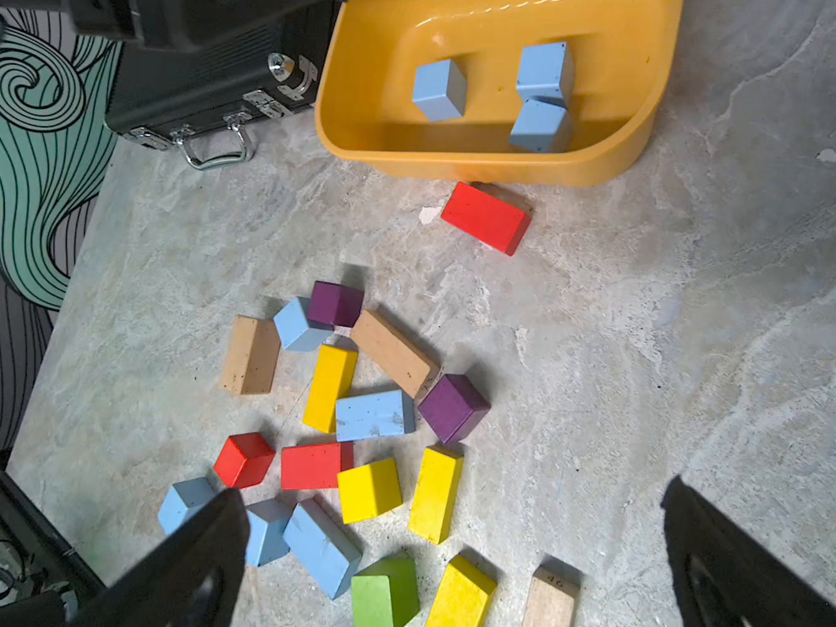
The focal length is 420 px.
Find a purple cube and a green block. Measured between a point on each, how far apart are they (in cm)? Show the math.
Purple cube: at (453, 407), depth ≈ 26.0 cm
Green block: at (387, 583), depth ≈ 25.8 cm
Offset in the image plane ≈ 10.9 cm
Depth offset = 26.0 - 25.8 = 0.2 cm
Straight-line distance = sqrt(offset in the image plane^2 + depth offset^2) = sqrt(10.9^2 + 0.2^2) = 10.9 cm
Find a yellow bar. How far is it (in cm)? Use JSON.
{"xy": [337, 361], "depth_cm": 32.7}
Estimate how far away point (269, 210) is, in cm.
41.9
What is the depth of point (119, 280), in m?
0.511
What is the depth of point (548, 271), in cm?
28.2
